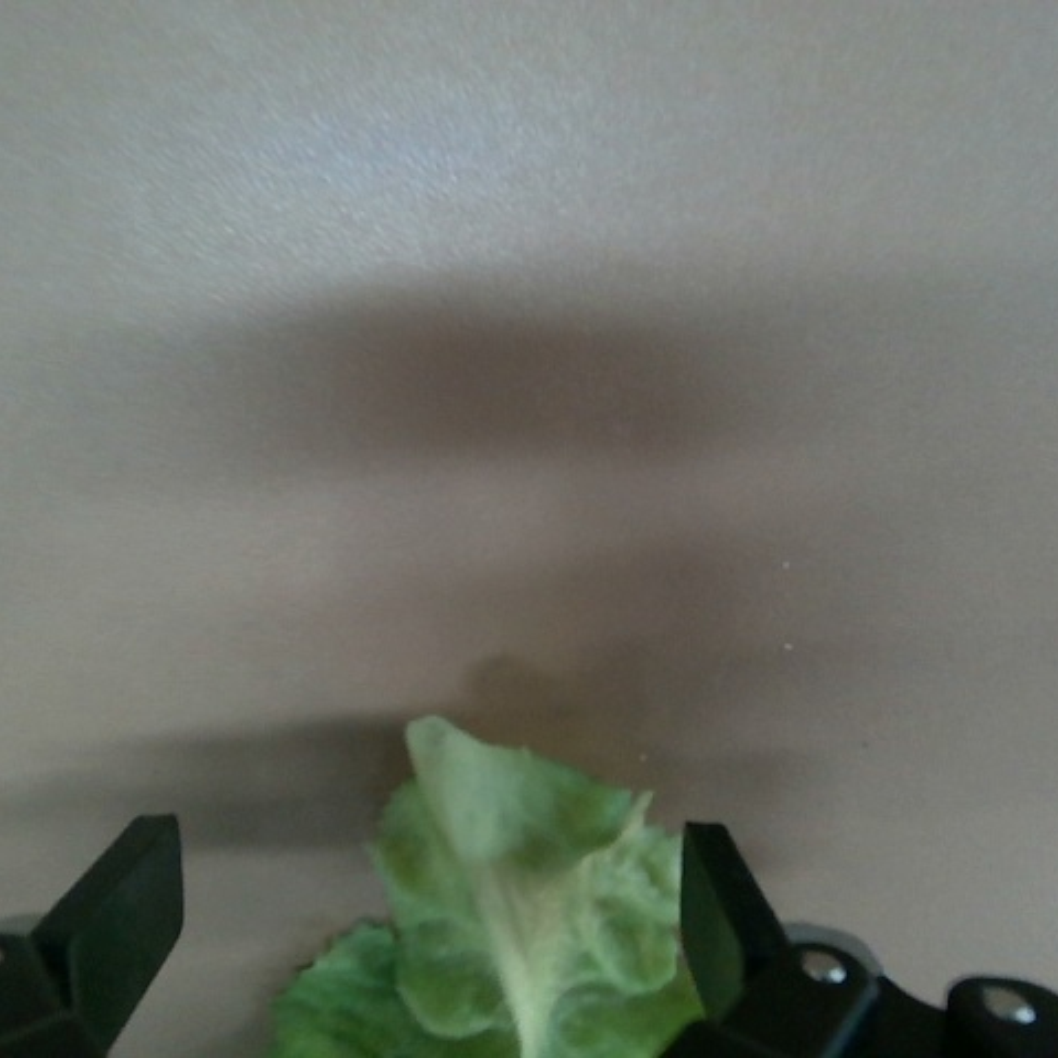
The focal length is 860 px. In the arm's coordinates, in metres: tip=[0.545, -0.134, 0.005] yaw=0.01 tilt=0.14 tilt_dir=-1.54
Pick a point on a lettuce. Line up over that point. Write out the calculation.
Lettuce: at (525, 946)
Spot straight below the gripper: (438, 842)
Error right in the picture ≈ 0.016 m
Error up in the picture ≈ -0.012 m
Picture right, in the arm's axes = (cos(yaw), sin(yaw)) = (cos(0.01), sin(0.01)) = (1.000, 0.010)
Picture up, in the arm's axes = (-sin(yaw), cos(yaw)) = (-0.010, 1.000)
Move = error right × picture right + error up × picture up = 0.016 × (1.000, 0.010) + (-0.012) × (-0.010, 1.000) = (0.016, -0.012) m
Target = tip + move = (0.545, -0.134) + (0.016, -0.012) = (0.561, -0.146) m
Length of the move = √(0.016² + (-0.012)²) = 0.02000 m
Lined up before moving (within 0.02 m)? 0.02000 ≥ 0.02, so no
